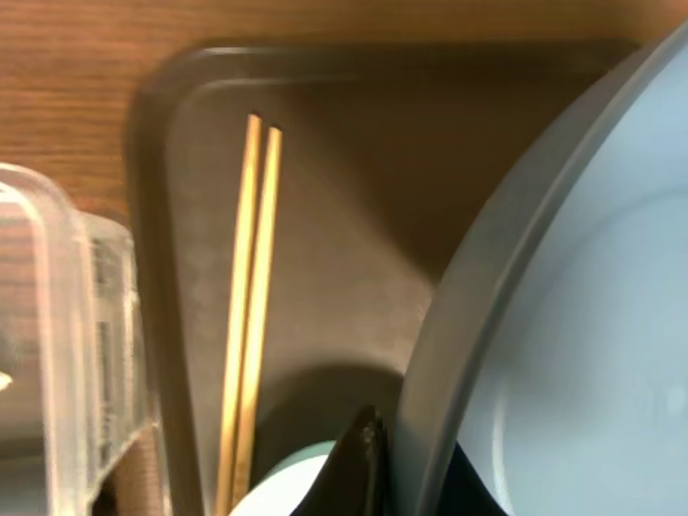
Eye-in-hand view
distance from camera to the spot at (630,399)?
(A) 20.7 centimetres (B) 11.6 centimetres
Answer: (B)
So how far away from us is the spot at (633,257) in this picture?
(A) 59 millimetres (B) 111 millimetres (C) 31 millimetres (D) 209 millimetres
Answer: (B)
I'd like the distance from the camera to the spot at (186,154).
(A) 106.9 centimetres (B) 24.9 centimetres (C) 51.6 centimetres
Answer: (B)
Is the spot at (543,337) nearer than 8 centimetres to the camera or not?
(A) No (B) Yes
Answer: (A)
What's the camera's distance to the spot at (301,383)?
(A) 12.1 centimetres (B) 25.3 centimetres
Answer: (B)
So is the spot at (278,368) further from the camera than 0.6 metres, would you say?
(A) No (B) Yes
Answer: (A)
